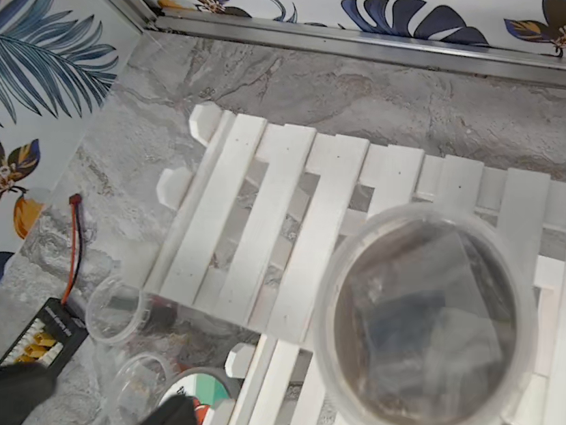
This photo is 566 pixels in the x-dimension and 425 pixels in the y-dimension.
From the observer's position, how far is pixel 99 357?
61.6 centimetres

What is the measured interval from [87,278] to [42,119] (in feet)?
0.817

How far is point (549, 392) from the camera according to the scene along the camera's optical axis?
16.6 centimetres

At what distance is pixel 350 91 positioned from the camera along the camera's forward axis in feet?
1.951

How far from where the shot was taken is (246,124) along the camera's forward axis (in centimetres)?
27.6

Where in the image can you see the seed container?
[422,327]

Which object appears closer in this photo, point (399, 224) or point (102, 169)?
point (399, 224)

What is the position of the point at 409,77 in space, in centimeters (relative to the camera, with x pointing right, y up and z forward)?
(16.4, 16.3, 56.3)

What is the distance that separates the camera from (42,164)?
783 millimetres

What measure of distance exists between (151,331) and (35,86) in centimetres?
38.2

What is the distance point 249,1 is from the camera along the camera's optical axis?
0.697 metres

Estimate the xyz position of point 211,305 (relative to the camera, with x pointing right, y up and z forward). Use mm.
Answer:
(-32, -42, 250)

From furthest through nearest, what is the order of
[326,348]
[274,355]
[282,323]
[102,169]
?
[102,169], [274,355], [282,323], [326,348]

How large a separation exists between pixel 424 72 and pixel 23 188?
1.934ft

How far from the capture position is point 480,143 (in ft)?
1.621

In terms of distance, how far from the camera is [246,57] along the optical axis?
2.257ft

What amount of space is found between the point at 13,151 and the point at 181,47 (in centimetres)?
25.9

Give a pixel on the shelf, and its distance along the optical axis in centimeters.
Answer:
(257, 215), 25.3 centimeters

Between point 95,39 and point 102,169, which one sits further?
point 95,39
